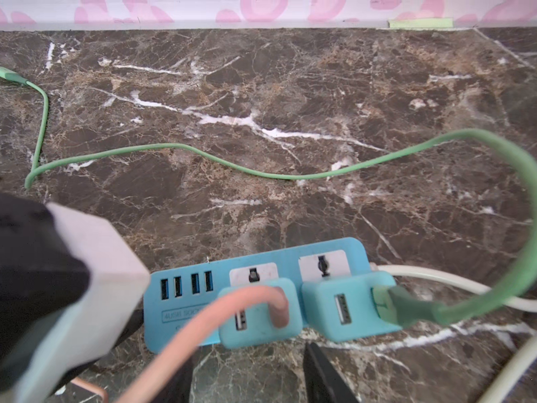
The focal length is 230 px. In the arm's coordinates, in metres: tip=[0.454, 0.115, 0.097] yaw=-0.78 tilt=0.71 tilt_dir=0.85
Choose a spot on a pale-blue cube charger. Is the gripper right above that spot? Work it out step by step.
Pale-blue cube charger: at (258, 314)
Spot straight below the gripper: (249, 323)
Offset right in the picture: about 0.005 m
Offset up in the picture: about 0.004 m
Picture right, in the arm's axes = (cos(yaw), sin(yaw)) = (cos(-0.78), sin(-0.78)) = (0.711, -0.703)
Picture up, in the arm's axes = (-sin(yaw), cos(yaw)) = (0.703, 0.711)
Move = offset right * picture right + offset up * picture up = 0.005 * (0.711, -0.703) + 0.004 * (0.703, 0.711) = (0.006, -0.001) m
Target = tip + move = (0.454, 0.115) + (0.006, -0.001) = (0.460, 0.114) m
Distance to move = sqrt(0.006^2 + (-0.001)^2) = 0.006 m
Lined up (within 0.02 m)? 0.006 < 0.02, so yes
